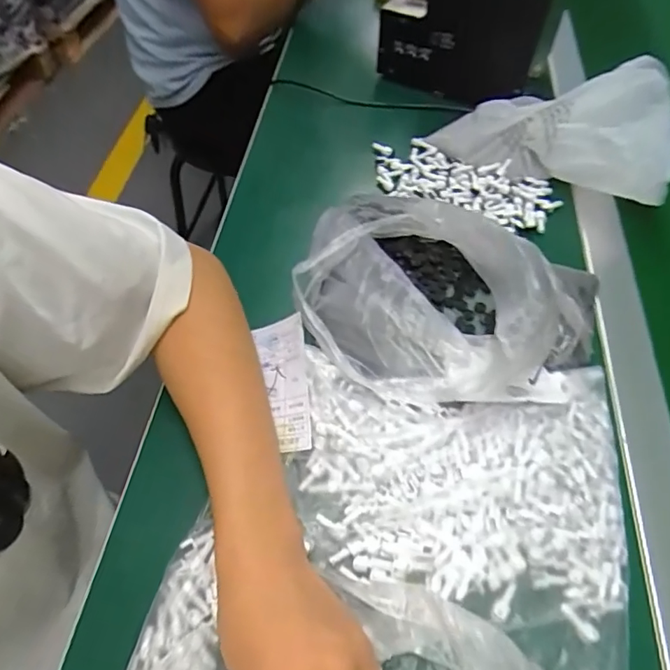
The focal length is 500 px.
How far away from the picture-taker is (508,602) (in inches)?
11.92

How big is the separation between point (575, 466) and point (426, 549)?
0.111m

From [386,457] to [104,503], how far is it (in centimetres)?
23.7

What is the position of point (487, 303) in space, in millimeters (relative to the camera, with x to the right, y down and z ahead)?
(131, -27, 429)

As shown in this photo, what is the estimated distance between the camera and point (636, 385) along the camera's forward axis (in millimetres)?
464

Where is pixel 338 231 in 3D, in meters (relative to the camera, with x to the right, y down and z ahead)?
(0.003, -0.088, 0.424)

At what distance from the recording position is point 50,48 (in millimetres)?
1889

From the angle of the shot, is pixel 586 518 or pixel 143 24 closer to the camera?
pixel 586 518

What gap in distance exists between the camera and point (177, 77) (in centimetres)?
87.1

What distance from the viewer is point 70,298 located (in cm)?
29.3

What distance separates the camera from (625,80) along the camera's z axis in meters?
0.466

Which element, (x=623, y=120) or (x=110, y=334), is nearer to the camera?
(x=110, y=334)

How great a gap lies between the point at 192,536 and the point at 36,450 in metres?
0.116

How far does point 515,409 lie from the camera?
342 millimetres

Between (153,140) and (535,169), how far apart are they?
77.5 centimetres

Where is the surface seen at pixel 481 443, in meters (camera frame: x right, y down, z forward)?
(0.098, 0.072, 0.333)

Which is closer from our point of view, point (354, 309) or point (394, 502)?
point (394, 502)

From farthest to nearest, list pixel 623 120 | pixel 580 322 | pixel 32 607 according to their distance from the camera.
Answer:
1. pixel 623 120
2. pixel 580 322
3. pixel 32 607

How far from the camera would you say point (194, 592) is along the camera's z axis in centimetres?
30.4

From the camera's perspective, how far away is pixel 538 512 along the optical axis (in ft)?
1.055

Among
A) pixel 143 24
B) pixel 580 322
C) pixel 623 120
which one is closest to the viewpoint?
pixel 580 322

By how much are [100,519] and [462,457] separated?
0.951 feet

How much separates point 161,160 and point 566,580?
3.490ft
